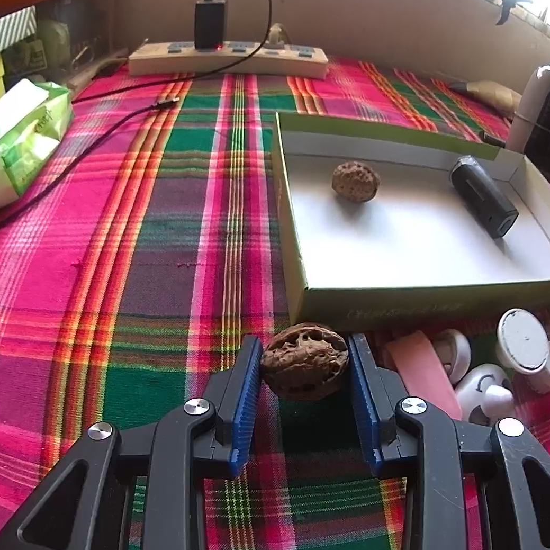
Q: Quick check: width of the walnut located at (x=304, y=360)? Round it.
A: 3 centimetres
Q: For the log: distance between the walnut located at (x=304, y=360) and the box located at (x=407, y=255)?
(1) 11 centimetres (2) 5 centimetres
A: 1
Q: Is the walnut located at (x=304, y=360) nearer the camera than the box located at (x=407, y=255), or is it the reverse?
(1) the walnut (2) the box
A: 1
Q: depth of the power strip located at (x=163, y=57)
(1) 59 centimetres (2) 32 centimetres
A: 2
